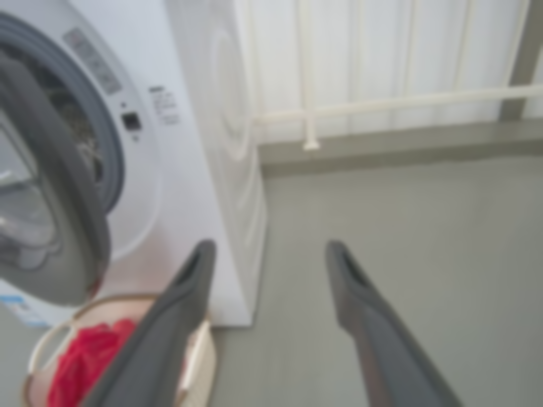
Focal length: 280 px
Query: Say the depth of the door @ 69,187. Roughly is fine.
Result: 30 centimeters
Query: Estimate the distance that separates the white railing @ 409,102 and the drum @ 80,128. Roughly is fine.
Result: 128 centimeters
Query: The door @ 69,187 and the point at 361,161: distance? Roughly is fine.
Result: 114 centimeters
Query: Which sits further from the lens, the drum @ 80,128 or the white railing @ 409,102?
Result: the white railing
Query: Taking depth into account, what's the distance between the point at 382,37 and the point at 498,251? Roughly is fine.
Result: 95 centimeters
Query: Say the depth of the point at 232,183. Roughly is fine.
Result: 54 centimeters
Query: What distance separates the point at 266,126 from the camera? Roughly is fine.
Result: 142 centimeters
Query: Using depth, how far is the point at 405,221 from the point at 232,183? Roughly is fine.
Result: 63 centimeters
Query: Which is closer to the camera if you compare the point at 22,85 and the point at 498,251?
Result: the point at 22,85
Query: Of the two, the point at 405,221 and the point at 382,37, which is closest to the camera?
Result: the point at 405,221
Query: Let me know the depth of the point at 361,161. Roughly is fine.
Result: 125 centimeters
